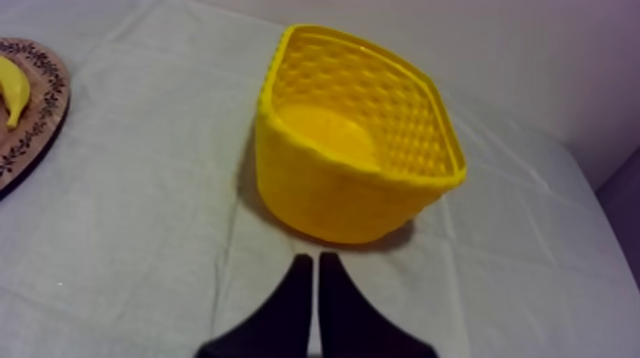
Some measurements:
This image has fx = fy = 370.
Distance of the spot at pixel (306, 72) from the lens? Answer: 39.1 centimeters
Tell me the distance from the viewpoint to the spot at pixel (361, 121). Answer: 43.6 centimeters
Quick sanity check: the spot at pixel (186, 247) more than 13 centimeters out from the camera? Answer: yes
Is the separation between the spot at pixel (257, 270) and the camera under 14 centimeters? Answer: no
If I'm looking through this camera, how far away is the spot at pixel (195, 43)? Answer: 46.4 centimeters
